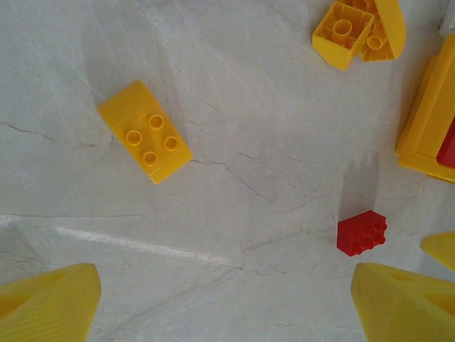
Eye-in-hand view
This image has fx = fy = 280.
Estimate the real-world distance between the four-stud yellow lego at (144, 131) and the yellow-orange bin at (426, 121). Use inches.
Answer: 10 inches
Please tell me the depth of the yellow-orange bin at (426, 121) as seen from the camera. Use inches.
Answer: 10 inches
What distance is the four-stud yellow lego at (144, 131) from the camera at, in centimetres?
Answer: 17 centimetres
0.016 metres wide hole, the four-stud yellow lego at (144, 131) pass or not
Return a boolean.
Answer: False
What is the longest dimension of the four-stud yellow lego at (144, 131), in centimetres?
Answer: 6 centimetres
